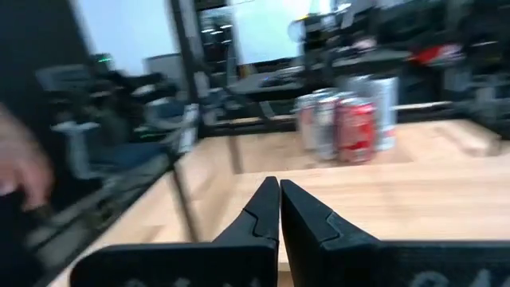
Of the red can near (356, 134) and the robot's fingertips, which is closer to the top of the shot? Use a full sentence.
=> The red can near (356, 134) is closer to the top edge than the robot's fingertips.
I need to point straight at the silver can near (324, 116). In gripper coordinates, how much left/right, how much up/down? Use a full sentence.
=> The alignment correction needed for the silver can near (324, 116) in the gripper frame is 11.9 centimetres to the right and 7.8 centimetres down.
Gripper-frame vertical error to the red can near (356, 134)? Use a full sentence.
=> The up/down offset of the red can near (356, 134) from the tool axis, in the tool frame, is 10.1 centimetres down.
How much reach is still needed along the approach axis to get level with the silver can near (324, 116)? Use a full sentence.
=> In the pointing direction, the distance still to close between the jaws and the silver can near (324, 116) is 41.3 centimetres.
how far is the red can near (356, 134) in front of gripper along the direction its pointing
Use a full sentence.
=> Counting only the direction the gripper points, the red can near (356, 134) is ahead of the jaw tips by 37.2 centimetres.
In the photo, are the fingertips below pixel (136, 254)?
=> No.
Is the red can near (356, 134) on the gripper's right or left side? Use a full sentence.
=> Relative to the end effector, the red can near (356, 134) falls on the right.
